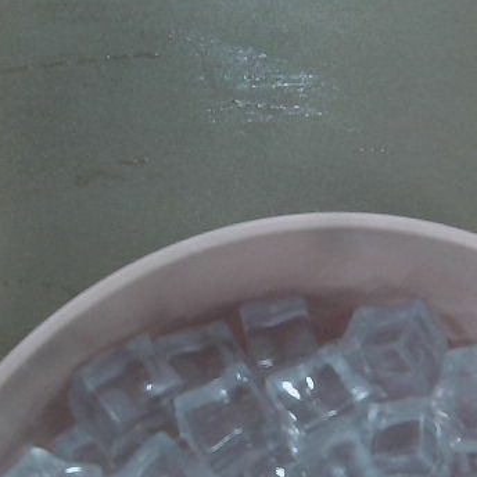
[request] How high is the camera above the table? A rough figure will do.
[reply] 0.24 m
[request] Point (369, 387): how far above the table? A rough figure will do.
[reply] 0.06 m
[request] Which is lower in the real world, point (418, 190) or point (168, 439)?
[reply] point (418, 190)
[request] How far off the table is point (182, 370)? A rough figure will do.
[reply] 0.05 m
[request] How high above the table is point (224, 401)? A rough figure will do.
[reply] 0.06 m
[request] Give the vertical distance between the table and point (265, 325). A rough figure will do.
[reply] 0.05 m
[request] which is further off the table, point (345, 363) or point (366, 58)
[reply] point (345, 363)
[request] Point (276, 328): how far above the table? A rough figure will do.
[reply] 0.05 m
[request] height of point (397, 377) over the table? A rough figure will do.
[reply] 0.06 m
